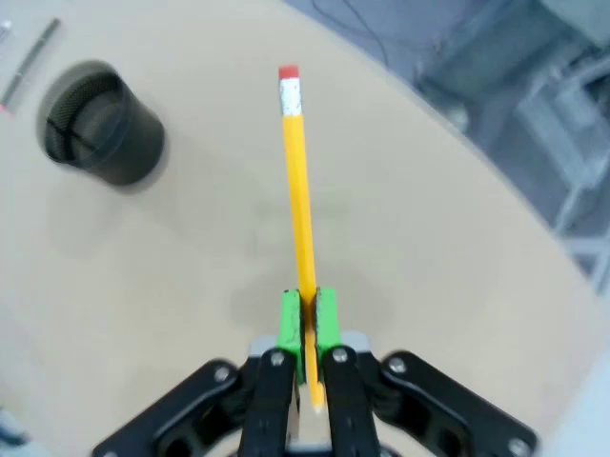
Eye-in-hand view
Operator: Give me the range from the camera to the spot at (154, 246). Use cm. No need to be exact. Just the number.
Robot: 30
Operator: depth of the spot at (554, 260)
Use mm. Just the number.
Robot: 337
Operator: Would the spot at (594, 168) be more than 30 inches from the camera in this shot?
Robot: Yes
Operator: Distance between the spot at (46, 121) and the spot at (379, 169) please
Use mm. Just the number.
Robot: 296
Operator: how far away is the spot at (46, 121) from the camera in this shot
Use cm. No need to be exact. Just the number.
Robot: 20
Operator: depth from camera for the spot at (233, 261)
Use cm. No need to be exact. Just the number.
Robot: 31
